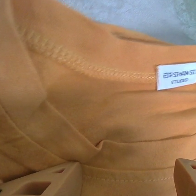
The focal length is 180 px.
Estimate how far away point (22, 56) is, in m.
0.08
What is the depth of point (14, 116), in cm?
8.0
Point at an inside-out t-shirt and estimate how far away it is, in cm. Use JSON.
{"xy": [117, 117], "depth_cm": 11.2}
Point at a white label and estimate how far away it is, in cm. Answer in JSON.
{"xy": [178, 76], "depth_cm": 13.2}
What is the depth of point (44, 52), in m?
0.09
